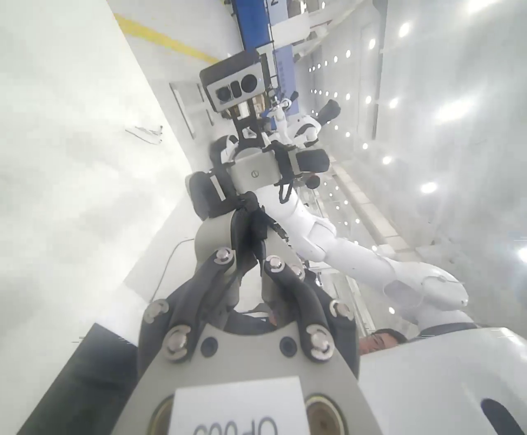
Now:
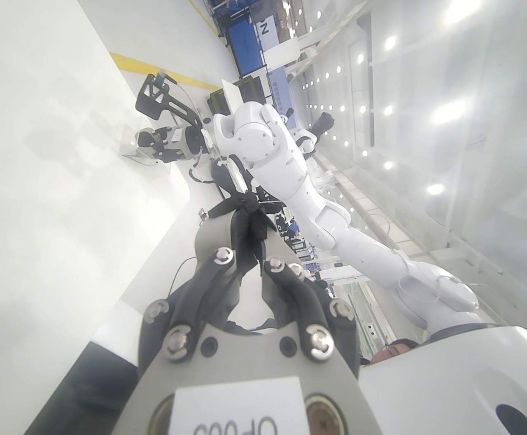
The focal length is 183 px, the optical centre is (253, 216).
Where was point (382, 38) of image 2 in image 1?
[397, 23]
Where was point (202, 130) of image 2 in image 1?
moved
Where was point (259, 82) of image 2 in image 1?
[265, 59]
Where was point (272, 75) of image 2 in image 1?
[279, 53]
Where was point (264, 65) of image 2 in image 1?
[271, 41]
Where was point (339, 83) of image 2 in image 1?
[347, 68]
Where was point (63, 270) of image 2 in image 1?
[66, 252]
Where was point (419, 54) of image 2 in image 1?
[432, 44]
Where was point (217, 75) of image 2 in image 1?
[221, 47]
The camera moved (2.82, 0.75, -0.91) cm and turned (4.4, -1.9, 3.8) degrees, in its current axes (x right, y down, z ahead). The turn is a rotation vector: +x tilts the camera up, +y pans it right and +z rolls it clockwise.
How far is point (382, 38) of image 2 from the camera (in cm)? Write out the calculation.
Match in image 1: (397, 23)
Lens distortion: small
Corrected for the turn = (397, 23) rotated by (-4.4, 1.9, -3.8) degrees = (383, 38)
Parallax in x = 383 − 382 = 1 px, too small to triangulate
Depth ≈ 394.4 cm
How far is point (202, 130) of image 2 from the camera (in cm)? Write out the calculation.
Match in image 1: it moved, so can't triangulate
Depth ≈ 34.2 cm
